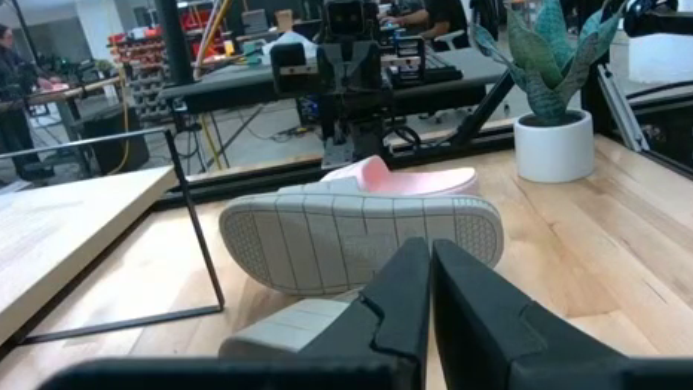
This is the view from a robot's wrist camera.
distance from camera to the point at (397, 149) (mm) = 819
nearer item, the point at (95, 338) vs the point at (525, 322) = point at (525, 322)
the point at (592, 40) z distance from camera (mm) = 572
the point at (208, 334) distance from lens (mm) = 464
estimated 3D distance, the point at (204, 79) to the point at (208, 334) (mm) = 957
the point at (400, 88) distance from viewpoint (mm) = 1109
the point at (204, 79) depth (mm) = 1282
